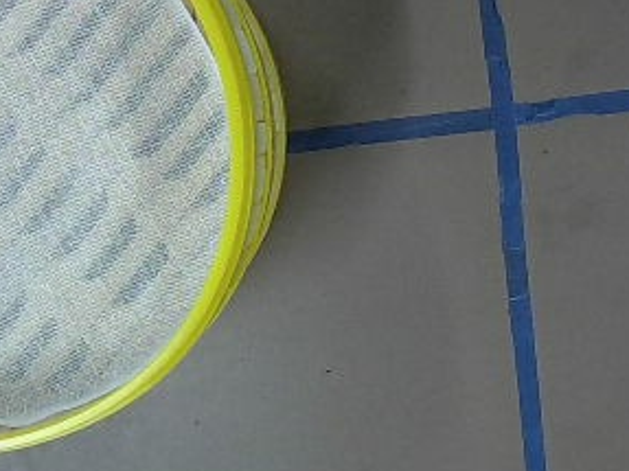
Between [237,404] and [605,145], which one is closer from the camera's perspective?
[605,145]

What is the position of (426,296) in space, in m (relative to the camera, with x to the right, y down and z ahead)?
(0.052, 0.029, 0.473)

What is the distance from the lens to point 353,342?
47.9cm

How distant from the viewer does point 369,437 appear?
48.6cm

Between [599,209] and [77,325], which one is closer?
[77,325]

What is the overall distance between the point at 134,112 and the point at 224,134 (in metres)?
0.03

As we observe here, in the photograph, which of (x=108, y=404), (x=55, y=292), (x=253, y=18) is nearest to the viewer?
(x=108, y=404)

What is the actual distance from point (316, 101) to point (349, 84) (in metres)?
0.02

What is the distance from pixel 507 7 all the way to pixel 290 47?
0.321 feet

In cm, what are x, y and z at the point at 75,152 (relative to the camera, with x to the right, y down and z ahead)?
(-8.7, -3.1, 38.2)

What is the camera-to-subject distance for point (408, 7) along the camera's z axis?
0.45 m

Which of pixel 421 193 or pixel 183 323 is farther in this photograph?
pixel 421 193

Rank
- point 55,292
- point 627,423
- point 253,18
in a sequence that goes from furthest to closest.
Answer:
point 627,423, point 253,18, point 55,292

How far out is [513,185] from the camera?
461 mm

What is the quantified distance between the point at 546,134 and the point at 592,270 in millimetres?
67

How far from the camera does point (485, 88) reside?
45.5cm

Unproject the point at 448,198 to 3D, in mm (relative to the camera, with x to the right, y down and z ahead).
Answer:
(61, -17, 464)

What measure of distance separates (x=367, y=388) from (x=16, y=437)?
0.17 metres

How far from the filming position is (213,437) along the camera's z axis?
49.1cm

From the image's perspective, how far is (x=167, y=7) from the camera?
371 mm

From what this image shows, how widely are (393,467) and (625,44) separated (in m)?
0.23

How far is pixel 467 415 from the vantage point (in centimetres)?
48.1

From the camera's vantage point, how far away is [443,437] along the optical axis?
48.4 cm
